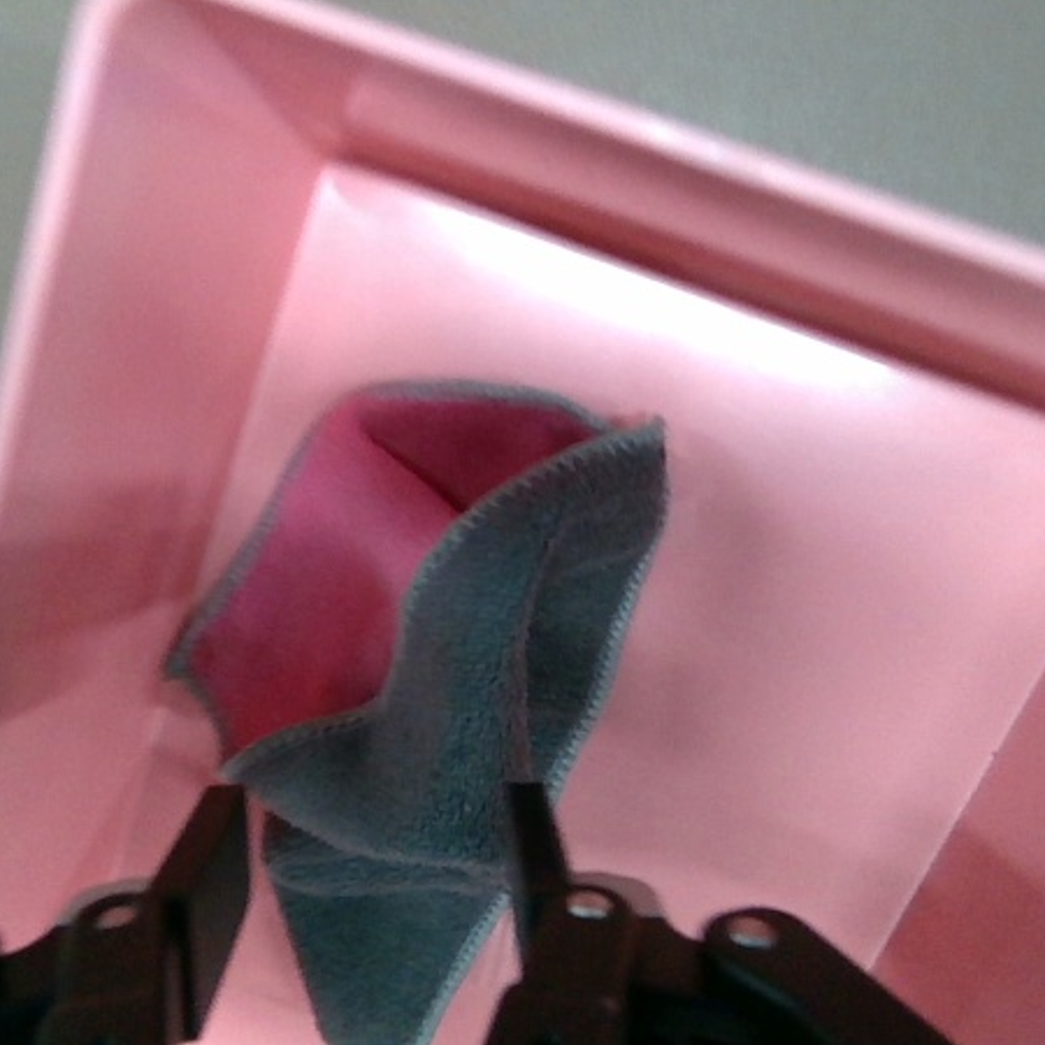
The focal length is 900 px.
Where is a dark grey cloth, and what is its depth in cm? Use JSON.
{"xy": [453, 635], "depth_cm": 20.2}
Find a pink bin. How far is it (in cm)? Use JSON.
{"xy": [156, 238], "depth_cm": 17.8}
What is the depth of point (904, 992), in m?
0.244
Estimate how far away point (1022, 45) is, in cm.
20.4
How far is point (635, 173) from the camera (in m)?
0.148
